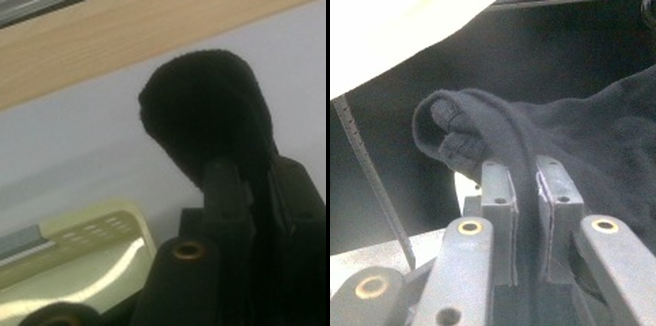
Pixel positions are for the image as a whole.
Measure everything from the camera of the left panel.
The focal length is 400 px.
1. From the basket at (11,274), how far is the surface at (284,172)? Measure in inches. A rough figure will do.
11
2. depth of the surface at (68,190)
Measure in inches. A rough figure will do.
14
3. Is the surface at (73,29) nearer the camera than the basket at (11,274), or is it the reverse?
basket at (11,274)
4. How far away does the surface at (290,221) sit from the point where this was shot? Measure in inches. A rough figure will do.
3
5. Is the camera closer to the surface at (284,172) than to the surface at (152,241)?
Yep
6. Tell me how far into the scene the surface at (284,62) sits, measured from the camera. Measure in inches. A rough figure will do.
14
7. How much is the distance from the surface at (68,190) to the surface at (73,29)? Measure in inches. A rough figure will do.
7
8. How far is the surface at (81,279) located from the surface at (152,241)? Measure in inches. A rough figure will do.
4
